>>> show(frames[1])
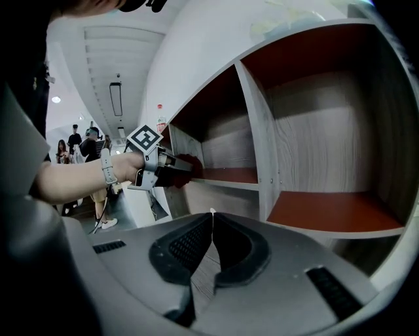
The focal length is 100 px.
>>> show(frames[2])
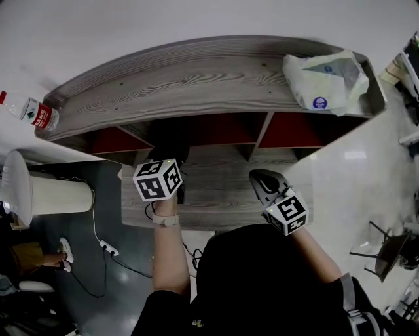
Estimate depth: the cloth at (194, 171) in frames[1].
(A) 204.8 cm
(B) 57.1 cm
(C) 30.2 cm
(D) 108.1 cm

C

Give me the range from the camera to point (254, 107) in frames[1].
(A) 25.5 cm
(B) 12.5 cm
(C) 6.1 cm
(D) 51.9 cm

B

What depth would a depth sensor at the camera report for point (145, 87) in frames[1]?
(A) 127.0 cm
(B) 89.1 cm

A

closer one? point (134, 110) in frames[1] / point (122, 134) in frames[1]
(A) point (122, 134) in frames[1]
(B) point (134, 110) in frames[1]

B

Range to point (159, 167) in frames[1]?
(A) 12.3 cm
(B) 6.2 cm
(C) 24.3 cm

C

